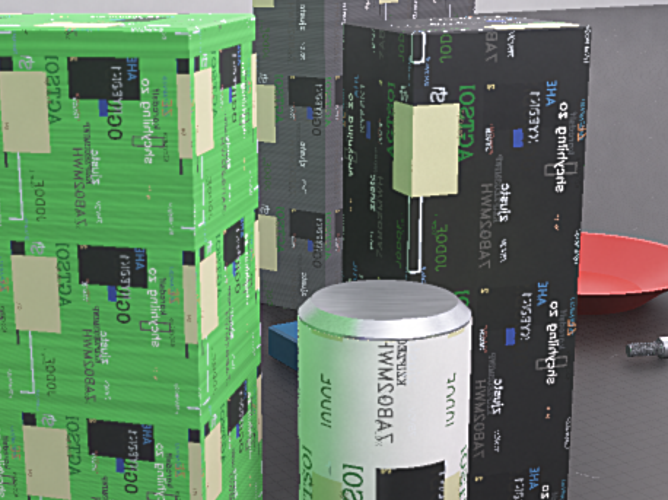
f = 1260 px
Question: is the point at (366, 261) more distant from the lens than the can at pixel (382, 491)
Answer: yep

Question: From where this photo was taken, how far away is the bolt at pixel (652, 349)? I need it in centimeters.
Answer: Roughly 74.1 centimeters from the viewpoint.

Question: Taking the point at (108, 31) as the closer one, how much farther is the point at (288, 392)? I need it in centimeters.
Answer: By about 36.4 centimeters.

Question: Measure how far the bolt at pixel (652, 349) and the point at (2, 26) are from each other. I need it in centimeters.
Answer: It's about 50.6 centimeters.

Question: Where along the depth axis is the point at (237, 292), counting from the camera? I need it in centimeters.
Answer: Around 37.2 centimeters.

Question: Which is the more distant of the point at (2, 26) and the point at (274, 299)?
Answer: The farther one is the point at (274, 299).

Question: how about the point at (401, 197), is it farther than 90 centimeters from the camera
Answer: nope

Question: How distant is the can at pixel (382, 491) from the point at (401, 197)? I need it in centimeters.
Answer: Straight line: 12.7 centimeters.

